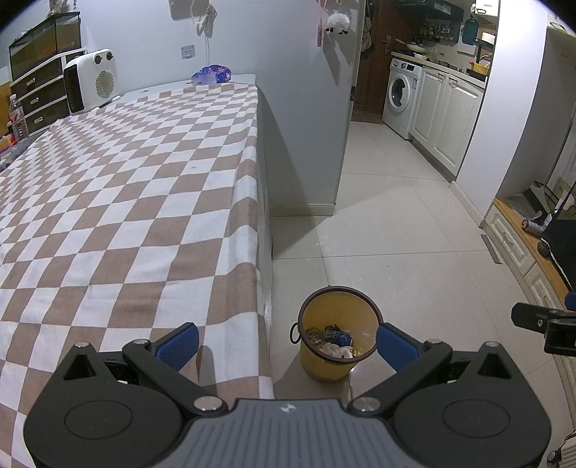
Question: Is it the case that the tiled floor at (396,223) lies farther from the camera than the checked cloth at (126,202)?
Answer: Yes.

